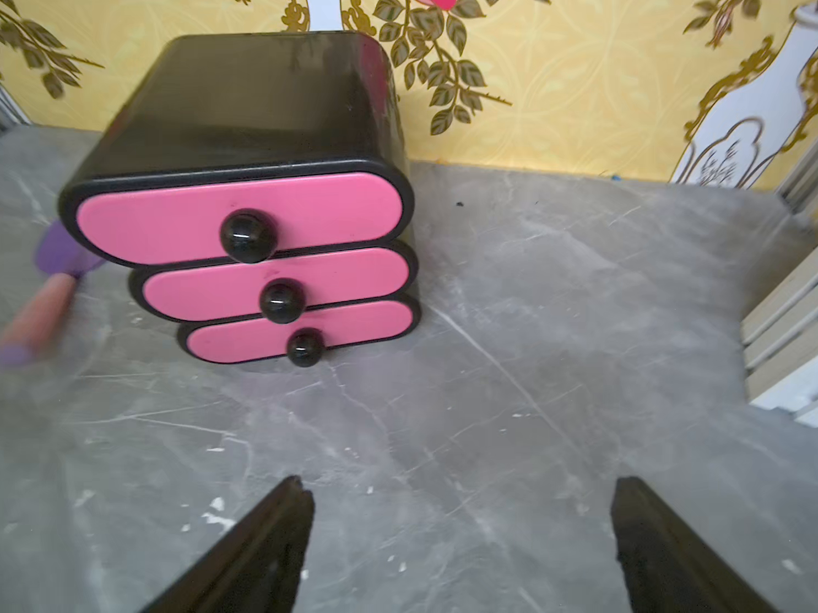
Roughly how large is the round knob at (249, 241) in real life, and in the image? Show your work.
Physical span ≈ 2.9 cm
Edge pixels: (249, 210), (249, 262)
Span in pixels = 262 − 210 = 52 px
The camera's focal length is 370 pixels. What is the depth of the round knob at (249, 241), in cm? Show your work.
Depth = focal length × physical span ÷ span in pixels = 370 × 2.9 ÷ 52 = 20.6 cm
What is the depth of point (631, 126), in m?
0.515
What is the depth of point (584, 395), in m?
0.334
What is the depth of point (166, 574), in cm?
24.5
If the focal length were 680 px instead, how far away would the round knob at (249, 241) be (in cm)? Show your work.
Depth = focal length × physical span ÷ span in pixels = 680 × 2.9 ÷ 52 = 37.9 cm
